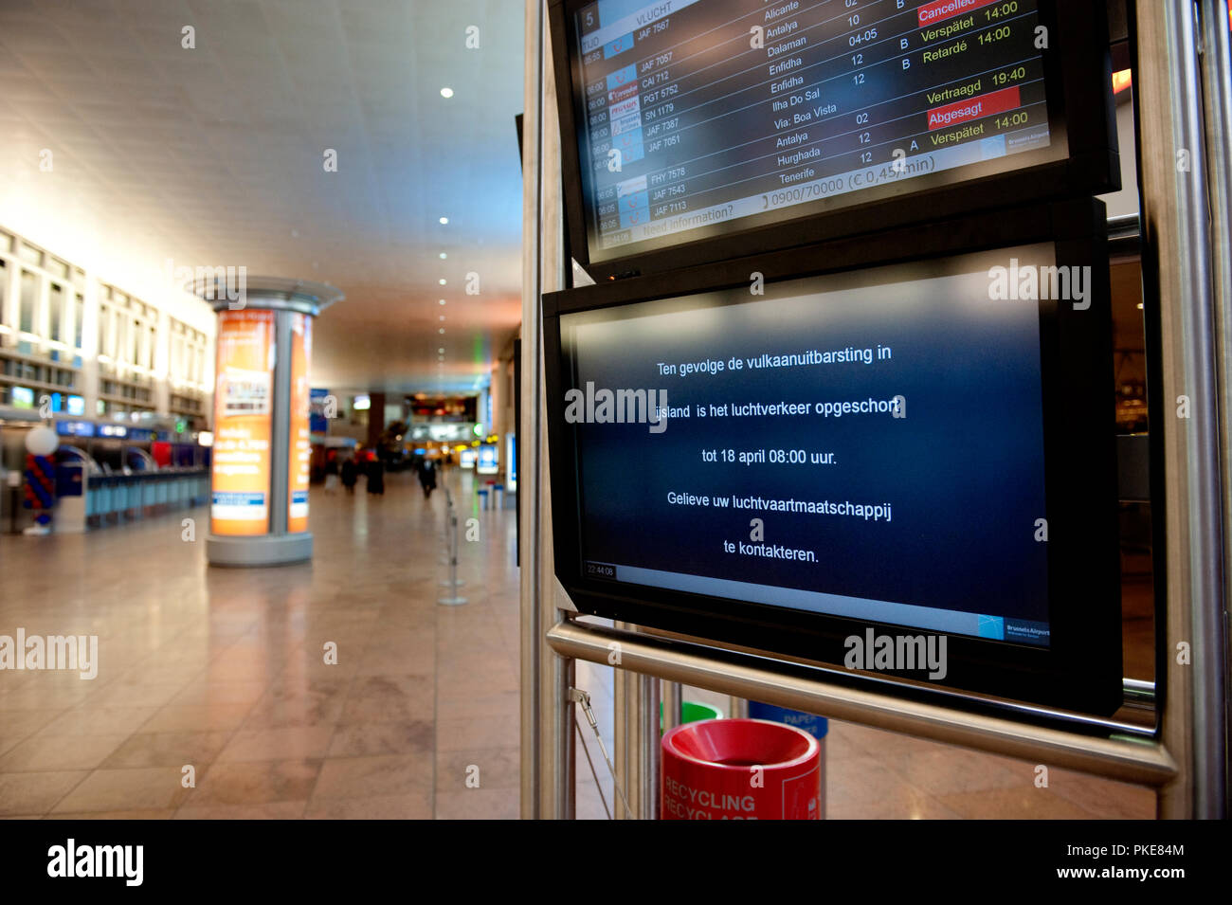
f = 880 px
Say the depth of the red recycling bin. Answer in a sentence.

It's 2.08 m away.

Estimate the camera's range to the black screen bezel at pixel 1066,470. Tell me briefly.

Depth: 1.30 m.

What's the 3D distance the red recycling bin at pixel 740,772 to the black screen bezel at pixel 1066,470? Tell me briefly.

About 1.14 m, straight-line.

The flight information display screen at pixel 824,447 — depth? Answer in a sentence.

That's 1.56 m.

